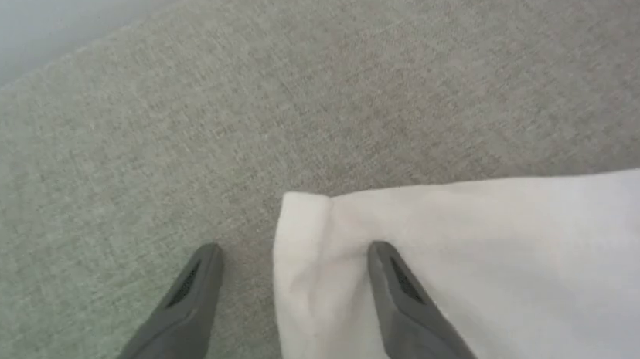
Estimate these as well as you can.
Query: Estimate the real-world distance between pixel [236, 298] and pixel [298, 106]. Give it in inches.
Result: 2.4 in
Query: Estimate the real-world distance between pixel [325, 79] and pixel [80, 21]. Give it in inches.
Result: 7.6 in
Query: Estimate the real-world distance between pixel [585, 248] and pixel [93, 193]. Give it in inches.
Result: 5.6 in
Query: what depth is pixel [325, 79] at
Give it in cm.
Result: 12.7 cm
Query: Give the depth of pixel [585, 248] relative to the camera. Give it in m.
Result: 0.104 m
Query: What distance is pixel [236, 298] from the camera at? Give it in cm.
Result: 10.2 cm
